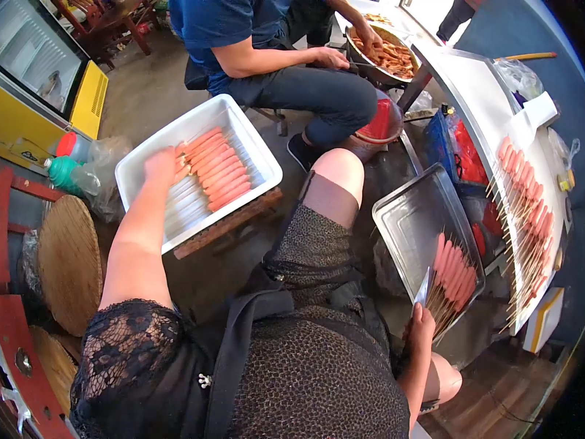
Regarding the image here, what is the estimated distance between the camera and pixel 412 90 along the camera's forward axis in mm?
592

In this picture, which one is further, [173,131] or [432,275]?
[432,275]

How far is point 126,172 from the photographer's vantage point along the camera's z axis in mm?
424

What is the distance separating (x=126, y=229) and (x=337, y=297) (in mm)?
378

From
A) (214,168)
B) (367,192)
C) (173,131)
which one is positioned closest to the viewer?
(173,131)

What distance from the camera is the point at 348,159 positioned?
1.359 ft

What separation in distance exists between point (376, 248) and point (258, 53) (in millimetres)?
681

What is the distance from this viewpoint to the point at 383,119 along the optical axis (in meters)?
0.673

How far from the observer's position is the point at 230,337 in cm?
18.9

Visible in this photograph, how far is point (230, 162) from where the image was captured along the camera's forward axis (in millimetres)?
546

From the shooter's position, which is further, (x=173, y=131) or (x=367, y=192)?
(x=367, y=192)

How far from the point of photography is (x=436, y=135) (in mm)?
811

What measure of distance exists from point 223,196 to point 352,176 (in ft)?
1.016

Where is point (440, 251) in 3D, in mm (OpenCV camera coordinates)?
(458, 101, 578)

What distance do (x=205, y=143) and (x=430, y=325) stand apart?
726 millimetres

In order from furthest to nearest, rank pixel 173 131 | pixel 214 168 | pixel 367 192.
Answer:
1. pixel 367 192
2. pixel 214 168
3. pixel 173 131

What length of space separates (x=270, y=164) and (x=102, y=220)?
804mm

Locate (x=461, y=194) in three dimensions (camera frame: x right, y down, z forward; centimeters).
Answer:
(88.8, -11.8, 92.2)

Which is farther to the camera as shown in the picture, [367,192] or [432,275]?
[367,192]

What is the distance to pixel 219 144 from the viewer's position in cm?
54.6

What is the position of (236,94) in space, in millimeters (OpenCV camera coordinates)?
(-148, -346, 540)

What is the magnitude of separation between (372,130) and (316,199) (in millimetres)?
444

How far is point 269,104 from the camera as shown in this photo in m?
0.587
